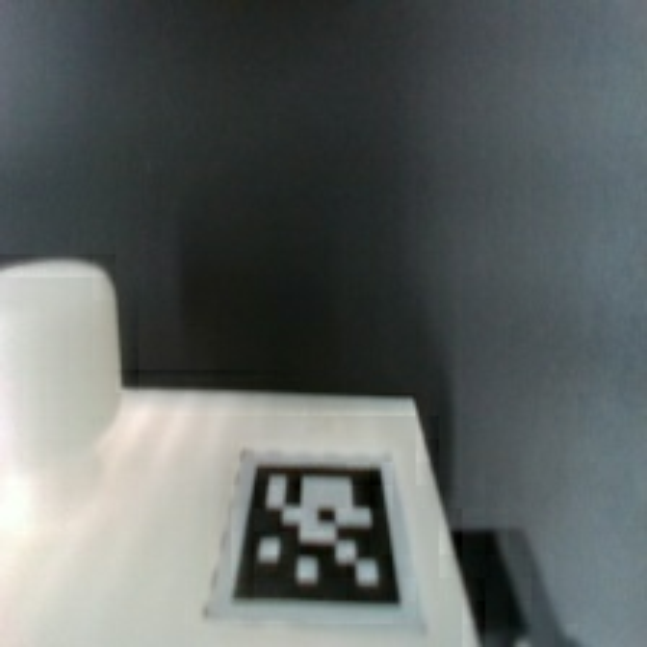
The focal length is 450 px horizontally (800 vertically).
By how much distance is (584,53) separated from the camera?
0.255 feet

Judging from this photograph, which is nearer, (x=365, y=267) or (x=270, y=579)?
(x=270, y=579)

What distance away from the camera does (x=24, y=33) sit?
0.078 meters

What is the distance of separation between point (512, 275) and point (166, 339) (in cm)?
6.5

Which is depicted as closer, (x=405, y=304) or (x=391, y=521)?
(x=391, y=521)

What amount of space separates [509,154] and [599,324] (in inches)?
1.00

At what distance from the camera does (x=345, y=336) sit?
0.086m

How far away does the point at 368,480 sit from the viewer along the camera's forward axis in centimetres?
7.0

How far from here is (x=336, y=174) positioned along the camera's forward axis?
0.266 ft

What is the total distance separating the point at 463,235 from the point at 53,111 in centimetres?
7.3

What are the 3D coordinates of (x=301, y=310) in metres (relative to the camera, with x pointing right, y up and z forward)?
(-0.005, 0.001, 0.085)

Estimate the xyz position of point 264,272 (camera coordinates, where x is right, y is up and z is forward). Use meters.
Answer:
(-0.012, 0.005, 0.084)

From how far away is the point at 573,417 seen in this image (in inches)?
3.46

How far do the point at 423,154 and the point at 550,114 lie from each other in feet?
0.072

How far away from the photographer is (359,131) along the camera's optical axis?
8.0 cm

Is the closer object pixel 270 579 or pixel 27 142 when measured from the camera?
pixel 270 579

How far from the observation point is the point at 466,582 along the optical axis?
0.093 metres

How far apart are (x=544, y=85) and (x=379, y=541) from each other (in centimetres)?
5.3

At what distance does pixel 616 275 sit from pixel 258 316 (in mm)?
66

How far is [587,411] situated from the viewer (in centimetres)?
8.8

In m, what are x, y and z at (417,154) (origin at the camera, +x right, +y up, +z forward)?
(0.016, 0.016, 0.080)
